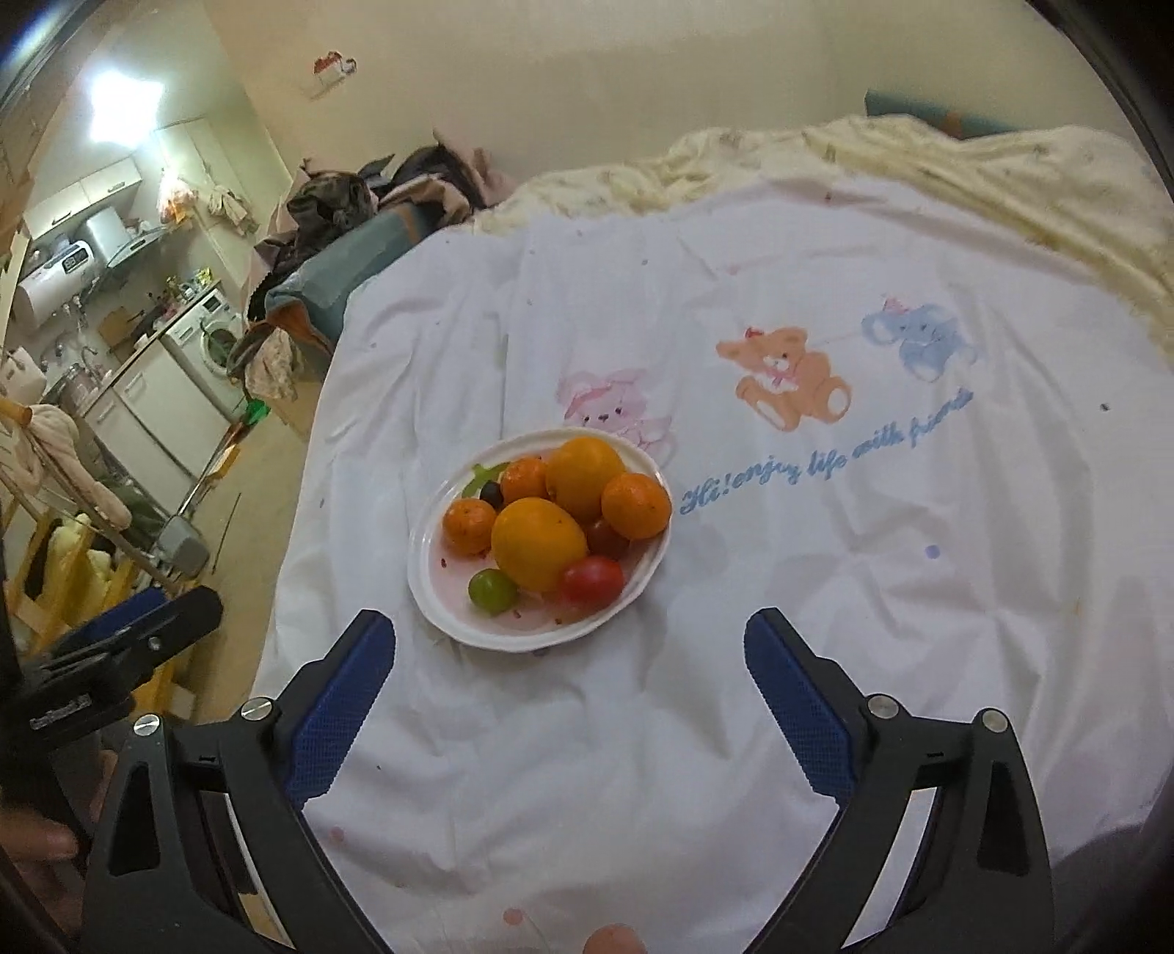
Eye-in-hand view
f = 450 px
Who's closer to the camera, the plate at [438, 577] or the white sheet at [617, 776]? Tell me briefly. The white sheet is in front.
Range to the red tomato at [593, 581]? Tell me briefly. Depth: 26.1cm.
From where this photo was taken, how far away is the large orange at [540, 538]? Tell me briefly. It's 27.5cm away.
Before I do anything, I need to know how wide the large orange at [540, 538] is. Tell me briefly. Roughly 5.4cm.
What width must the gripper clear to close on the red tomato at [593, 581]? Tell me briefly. Around 3.6cm, I'd say.
